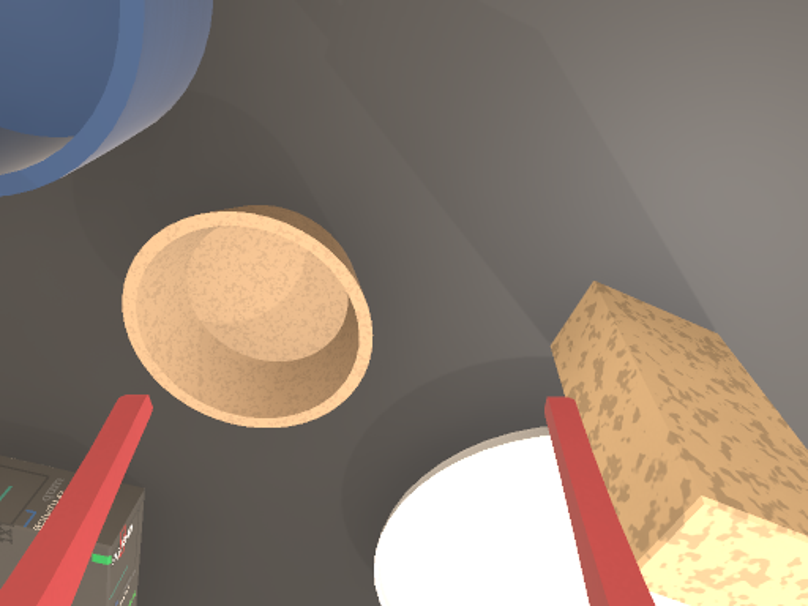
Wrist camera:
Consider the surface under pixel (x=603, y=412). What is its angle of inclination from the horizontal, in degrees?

90

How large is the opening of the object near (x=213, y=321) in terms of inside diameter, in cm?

5.8

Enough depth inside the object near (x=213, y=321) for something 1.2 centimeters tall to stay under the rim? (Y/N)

Y

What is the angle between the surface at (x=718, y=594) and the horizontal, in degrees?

0

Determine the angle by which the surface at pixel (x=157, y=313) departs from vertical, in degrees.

16

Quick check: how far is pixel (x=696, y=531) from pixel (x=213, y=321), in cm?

13.5

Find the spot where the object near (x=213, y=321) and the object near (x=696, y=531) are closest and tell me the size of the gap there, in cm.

5.2

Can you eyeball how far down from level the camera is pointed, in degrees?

61

